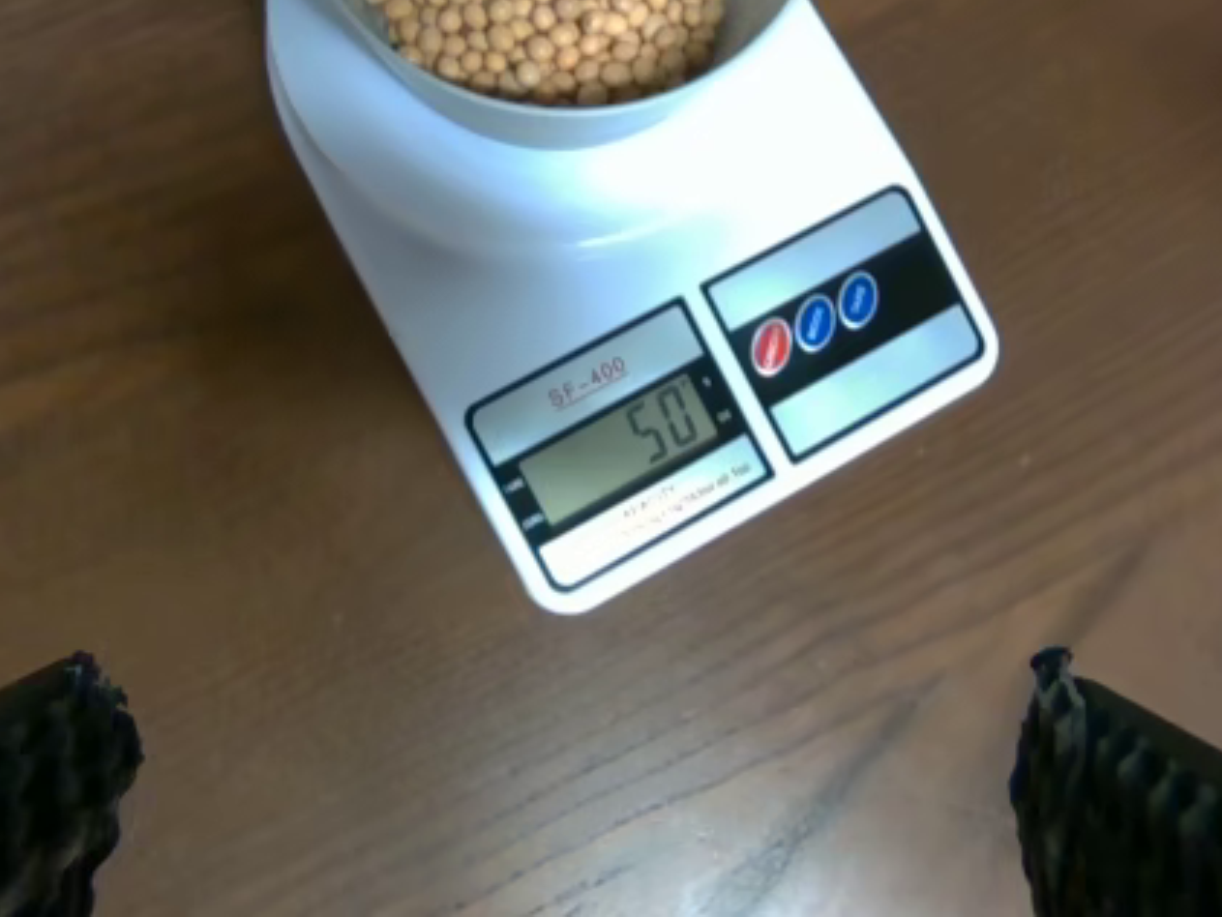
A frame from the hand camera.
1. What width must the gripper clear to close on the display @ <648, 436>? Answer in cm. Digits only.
1.9
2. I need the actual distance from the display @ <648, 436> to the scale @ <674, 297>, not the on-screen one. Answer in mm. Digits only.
39
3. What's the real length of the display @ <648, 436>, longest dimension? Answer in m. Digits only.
0.050
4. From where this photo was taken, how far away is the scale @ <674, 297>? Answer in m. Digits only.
0.257
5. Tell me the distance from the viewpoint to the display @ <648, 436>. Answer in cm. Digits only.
25.3
